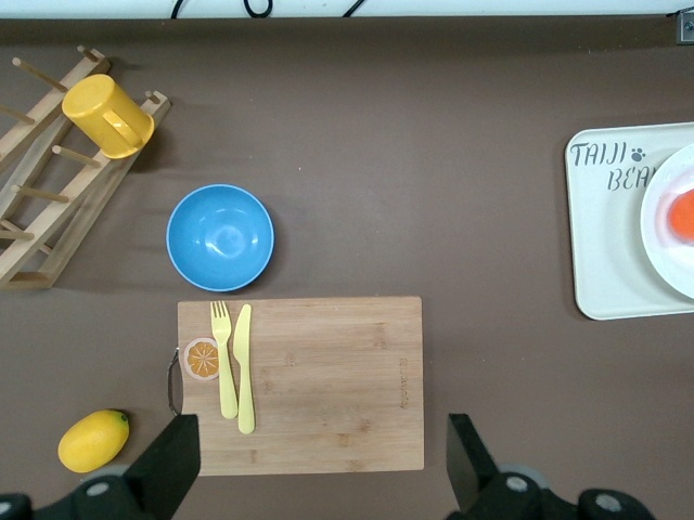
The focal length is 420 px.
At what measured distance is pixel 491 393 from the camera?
23.00 inches

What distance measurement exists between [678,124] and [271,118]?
0.573 metres

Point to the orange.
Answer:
(683, 217)

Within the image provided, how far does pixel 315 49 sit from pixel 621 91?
1.435ft

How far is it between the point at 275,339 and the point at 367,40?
0.433 metres

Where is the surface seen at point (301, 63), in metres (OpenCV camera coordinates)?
(-0.068, -0.281, 0.582)

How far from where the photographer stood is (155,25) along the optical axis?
0.578 metres

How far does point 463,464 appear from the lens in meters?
0.124

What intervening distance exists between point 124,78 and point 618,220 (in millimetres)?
720

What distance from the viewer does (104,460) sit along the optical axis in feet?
1.772

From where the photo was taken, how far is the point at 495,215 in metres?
0.586

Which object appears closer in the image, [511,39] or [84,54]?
[84,54]

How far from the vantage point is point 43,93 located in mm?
576

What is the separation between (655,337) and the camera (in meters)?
0.588

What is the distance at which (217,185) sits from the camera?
53.1cm

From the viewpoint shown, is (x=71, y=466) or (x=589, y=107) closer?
(x=71, y=466)

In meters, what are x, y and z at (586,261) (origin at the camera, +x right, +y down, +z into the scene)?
(0.331, -0.004, 0.587)
